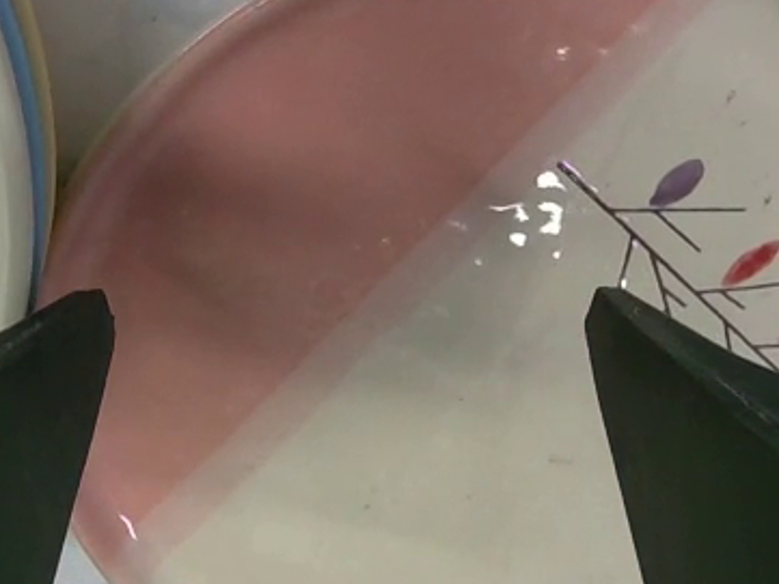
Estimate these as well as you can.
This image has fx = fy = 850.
Is the plate at pixel (x=352, y=485) less than 6 inches away from the gripper tips or not? (Y/N)
=> Y
